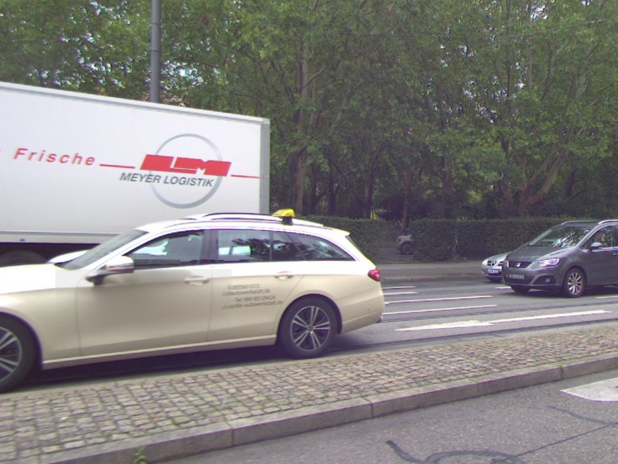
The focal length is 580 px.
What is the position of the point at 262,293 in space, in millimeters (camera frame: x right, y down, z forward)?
(-471, 616, 6215)

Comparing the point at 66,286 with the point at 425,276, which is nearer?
the point at 66,286

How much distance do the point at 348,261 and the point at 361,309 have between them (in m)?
0.56

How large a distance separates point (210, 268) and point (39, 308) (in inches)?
59.0

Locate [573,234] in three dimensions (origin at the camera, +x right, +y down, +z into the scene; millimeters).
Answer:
(6663, 78, 13890)

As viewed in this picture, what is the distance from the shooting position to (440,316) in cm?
874

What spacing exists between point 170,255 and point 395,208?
42569 mm

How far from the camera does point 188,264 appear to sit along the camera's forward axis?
6.02 metres

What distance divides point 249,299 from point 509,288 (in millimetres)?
8624

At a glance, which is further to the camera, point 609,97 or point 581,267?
point 609,97

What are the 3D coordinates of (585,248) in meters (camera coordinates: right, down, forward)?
(6.25, 0.36, 12.46)

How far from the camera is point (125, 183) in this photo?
11.2m

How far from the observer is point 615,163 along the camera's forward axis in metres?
38.8

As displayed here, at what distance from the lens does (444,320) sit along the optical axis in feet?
27.8

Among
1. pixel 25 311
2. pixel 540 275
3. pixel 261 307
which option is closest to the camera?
pixel 25 311

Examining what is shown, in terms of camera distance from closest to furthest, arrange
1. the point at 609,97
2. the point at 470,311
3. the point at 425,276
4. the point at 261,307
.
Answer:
1. the point at 261,307
2. the point at 470,311
3. the point at 425,276
4. the point at 609,97

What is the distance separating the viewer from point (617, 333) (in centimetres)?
673

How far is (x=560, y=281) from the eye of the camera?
39.5 ft

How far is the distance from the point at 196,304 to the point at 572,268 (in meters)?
9.32

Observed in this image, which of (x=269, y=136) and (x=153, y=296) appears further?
(x=269, y=136)

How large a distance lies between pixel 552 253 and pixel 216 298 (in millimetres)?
8701

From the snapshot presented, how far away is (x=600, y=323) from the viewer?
24.2 ft

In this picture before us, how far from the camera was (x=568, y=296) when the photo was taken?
11118mm
